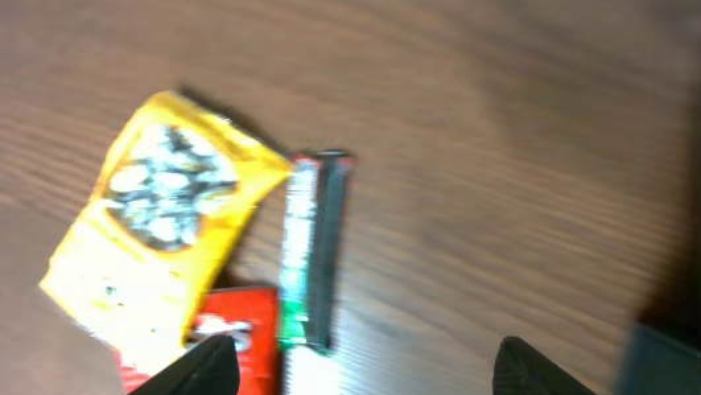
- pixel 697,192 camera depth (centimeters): 25.6
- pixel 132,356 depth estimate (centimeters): 28.4
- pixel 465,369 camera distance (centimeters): 27.8
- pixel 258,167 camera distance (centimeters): 29.1
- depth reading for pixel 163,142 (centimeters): 28.6
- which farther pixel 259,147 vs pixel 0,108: pixel 0,108
